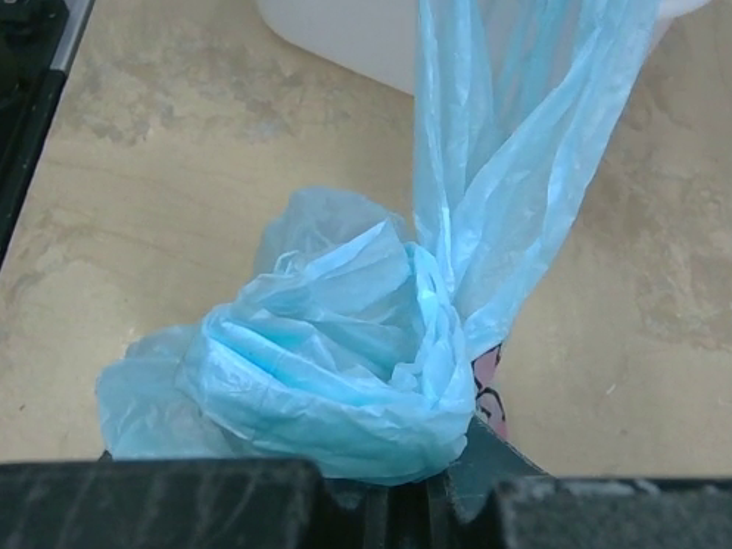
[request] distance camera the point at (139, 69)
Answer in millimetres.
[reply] 491
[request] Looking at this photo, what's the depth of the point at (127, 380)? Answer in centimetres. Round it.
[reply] 23
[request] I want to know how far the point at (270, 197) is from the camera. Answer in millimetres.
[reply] 438
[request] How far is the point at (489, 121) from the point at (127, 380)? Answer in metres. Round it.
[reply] 0.16
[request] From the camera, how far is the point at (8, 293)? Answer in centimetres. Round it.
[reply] 40
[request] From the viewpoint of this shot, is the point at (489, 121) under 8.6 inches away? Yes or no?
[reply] yes
